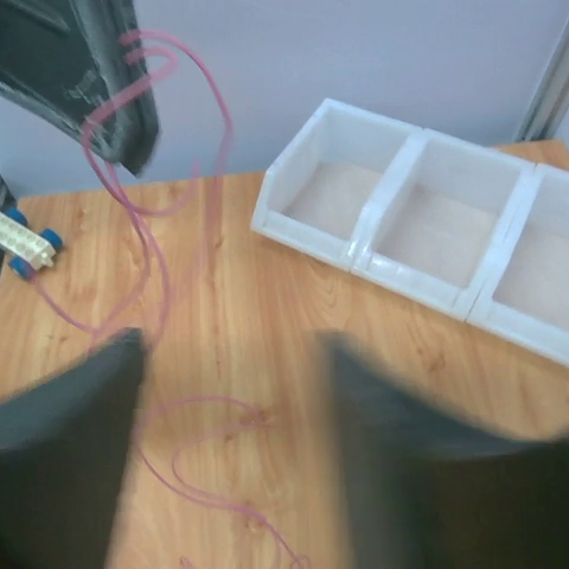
the white three-compartment tray at [498, 237] distance along gripper axis: 25 centimetres.
the white three-compartment tray at [498, 237] side relative to gripper (left/right): Right.
